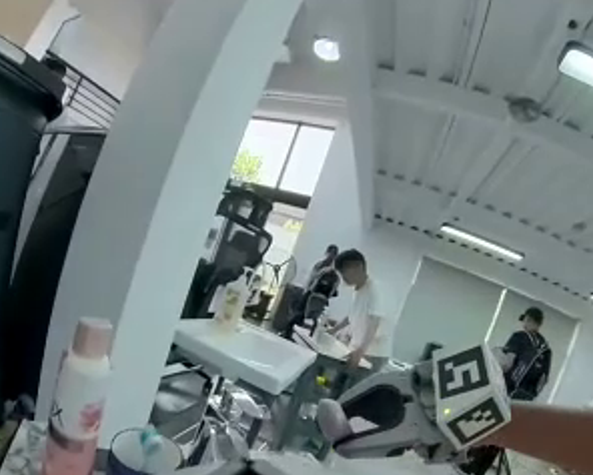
pixel (x=123, y=327) range from camera: 51.7cm.
nearest pick (pixel (x=437, y=155), pixel (x=81, y=67)): Pixel (x=437, y=155).
depth to pixel (x=243, y=95): 72.0cm.
camera-nearest of pixel (x=75, y=235) and pixel (x=507, y=323): Pixel (x=75, y=235).
pixel (x=213, y=203) camera depth: 71.8cm.
pixel (x=75, y=235) to pixel (x=437, y=155) straight line: 326.8cm.
